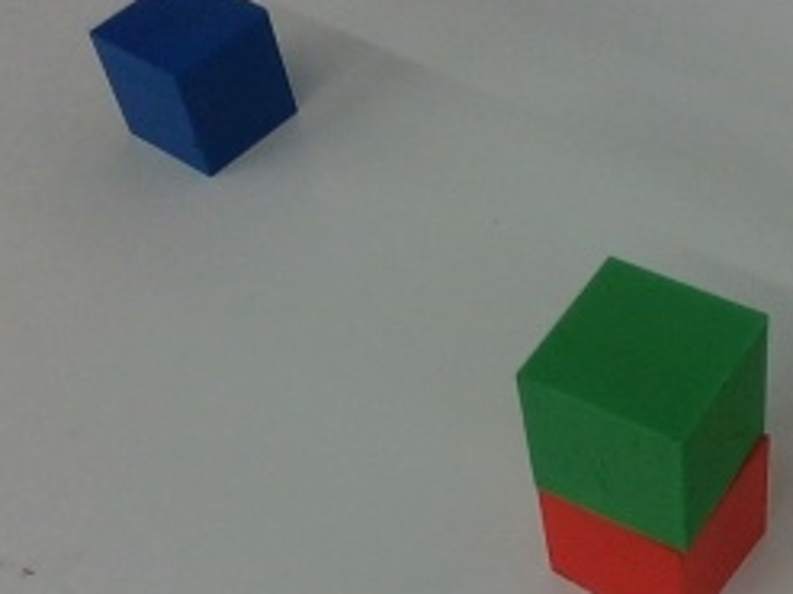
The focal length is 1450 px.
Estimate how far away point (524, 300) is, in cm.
54.7
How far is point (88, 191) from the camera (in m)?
0.604
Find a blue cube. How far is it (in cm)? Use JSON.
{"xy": [187, 46], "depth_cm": 56.2}
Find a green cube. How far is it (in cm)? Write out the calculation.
Pixel: (643, 370)
Edge pixels: (593, 509), (692, 286)
Apparent size = sqrt((692 - 593)**2 + (509 - 286)**2) = 244 px
Actual size ~ 7.0 cm
Distance from the camera = focal length * actual size / apparent size = 1450 * 7.0 / 244 = 41.6 cm
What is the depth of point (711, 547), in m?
0.431
